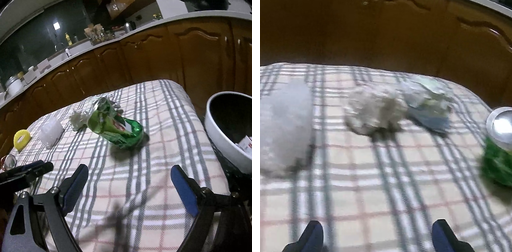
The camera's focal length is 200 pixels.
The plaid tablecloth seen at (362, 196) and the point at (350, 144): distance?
0.068m.

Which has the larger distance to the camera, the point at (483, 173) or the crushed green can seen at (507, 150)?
The point at (483, 173).

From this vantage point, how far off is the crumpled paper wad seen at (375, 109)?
0.220m.

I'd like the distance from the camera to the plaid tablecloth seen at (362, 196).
0.170m.

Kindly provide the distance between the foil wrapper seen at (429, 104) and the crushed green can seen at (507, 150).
0.111m.

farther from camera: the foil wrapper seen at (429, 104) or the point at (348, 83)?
The point at (348, 83).

